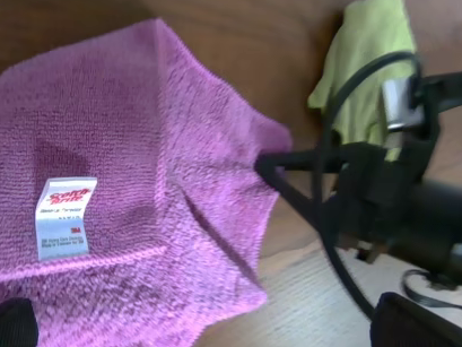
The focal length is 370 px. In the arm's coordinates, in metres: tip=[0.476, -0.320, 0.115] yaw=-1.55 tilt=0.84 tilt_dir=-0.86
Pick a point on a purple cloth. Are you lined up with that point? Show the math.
Purple cloth: at (110, 110)
Spot straight below the gripper: (81, 269)
Gap right in the picture: about 0.013 m
Gap up in the picture: about 0.068 m
Picture right, in the arm's axes = (cos(yaw), sin(yaw)) = (cos(-1.55), sin(-1.55)) = (0.021, -1.000)
Picture up, in the arm's axes = (-sin(yaw), cos(yaw)) = (1.000, 0.021)
Move = gap right * picture right + gap up * picture up = 0.013 * (0.021, -1.000) + 0.068 * (1.000, 0.021) = (0.068, -0.012) m
New position = tip + move = (0.476, -0.320) + (0.068, -0.012) = (0.544, -0.332) m
Length of the move = sqrt(0.068^2 + (-0.012)^2) = 0.069 m
Lined up (within 0.02 m)? 0.069 >= 0.02, so no
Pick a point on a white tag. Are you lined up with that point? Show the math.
White tag: at (67, 192)
Spot straight below the gripper: (81, 269)
Gap right in the picture: about -0.005 m
Gap up in the picture: about 0.031 m
Picture right, in the arm's axes = (cos(yaw), sin(yaw)) = (cos(-1.55), sin(-1.55)) = (0.021, -1.000)
Picture up, in the arm's axes = (-sin(yaw), cos(yaw)) = (1.000, 0.021)
Move = gap right * picture right + gap up * picture up = -0.005 * (0.021, -1.000) + 0.031 * (1.000, 0.021) = (0.031, 0.006) m
New position = tip + move = (0.476, -0.320) + (0.031, 0.006) = (0.507, -0.314) m
Length of the move = sqrt(0.031^2 + 0.006^2) = 0.032 m
Lined up (within 0.02 m)? 0.032 >= 0.02, so no
